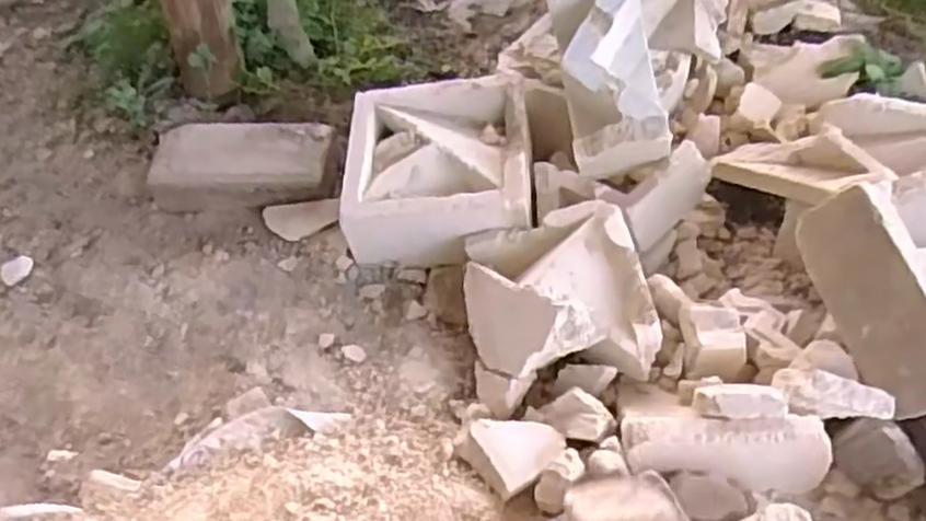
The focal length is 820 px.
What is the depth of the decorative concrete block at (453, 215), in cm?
92.4
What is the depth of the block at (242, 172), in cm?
99.6
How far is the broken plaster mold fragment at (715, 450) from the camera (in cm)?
71.3
